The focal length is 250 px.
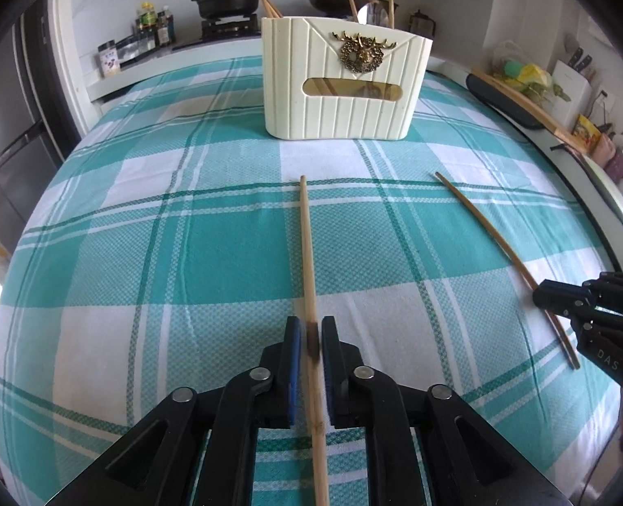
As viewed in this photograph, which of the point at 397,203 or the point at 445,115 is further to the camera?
the point at 445,115

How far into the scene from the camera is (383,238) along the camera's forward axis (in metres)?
0.168

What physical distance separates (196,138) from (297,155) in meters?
0.118

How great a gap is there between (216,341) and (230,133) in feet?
0.702

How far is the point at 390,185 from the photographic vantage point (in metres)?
0.202

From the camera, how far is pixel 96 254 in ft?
0.476

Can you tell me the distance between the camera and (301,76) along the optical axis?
178mm

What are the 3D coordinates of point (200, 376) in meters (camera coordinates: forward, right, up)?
(0.109, -0.057, -0.063)

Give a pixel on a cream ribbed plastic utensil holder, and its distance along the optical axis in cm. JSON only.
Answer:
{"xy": [343, 75], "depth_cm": 18.0}

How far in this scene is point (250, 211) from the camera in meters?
0.175

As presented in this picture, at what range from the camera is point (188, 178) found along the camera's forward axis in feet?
0.638

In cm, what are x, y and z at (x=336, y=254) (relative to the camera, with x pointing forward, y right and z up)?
(15.8, 1.5, -0.1)

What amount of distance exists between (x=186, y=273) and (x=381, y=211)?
14.3cm

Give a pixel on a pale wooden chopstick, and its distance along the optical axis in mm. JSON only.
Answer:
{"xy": [307, 243], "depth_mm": 159}

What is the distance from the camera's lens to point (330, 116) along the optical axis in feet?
0.707

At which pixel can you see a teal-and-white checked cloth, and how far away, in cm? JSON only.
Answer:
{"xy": [146, 234], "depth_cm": 15.8}

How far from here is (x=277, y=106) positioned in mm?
204

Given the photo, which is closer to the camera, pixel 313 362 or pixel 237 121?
pixel 313 362

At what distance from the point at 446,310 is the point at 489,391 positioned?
0.061m

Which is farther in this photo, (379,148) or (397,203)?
(379,148)
